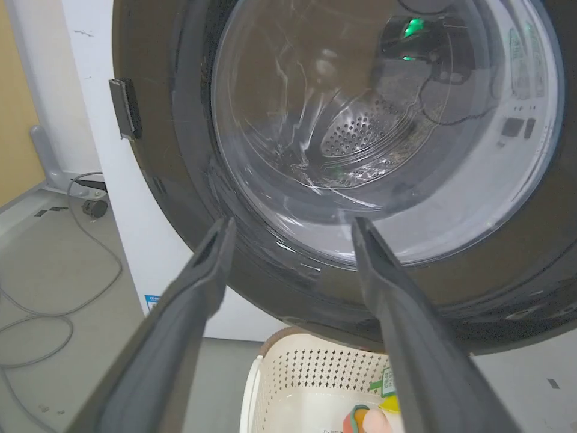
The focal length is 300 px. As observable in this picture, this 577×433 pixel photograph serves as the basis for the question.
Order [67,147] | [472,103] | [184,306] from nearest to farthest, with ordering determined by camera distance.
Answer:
[184,306], [472,103], [67,147]

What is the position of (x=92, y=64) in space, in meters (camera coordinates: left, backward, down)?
(0.207, -0.306, -0.161)

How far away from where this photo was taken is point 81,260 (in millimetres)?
782

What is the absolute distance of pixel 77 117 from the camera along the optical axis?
0.893 metres

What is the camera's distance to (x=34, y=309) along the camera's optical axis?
2.129 ft

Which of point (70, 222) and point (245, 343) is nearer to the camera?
point (245, 343)

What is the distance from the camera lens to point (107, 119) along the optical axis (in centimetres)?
34.0

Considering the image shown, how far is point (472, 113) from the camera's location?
0.334m

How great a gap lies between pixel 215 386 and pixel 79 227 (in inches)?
26.22

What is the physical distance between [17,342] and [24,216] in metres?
0.498

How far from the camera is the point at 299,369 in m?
0.510

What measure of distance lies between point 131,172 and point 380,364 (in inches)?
18.72

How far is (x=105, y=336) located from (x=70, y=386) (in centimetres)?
10.3

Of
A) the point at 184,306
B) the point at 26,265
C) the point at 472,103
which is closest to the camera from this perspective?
the point at 184,306

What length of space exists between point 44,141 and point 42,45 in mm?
273

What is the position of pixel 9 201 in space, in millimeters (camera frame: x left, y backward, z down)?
(792, -831, -41)

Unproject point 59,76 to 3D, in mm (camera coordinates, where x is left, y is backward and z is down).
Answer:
(655, -825, -399)

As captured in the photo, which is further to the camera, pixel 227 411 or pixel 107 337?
pixel 107 337

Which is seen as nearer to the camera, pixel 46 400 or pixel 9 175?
pixel 46 400

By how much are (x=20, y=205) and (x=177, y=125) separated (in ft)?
2.961

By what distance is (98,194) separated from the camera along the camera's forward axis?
3.063 feet

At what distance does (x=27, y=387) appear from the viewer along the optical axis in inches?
20.28

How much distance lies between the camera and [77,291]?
2.285ft
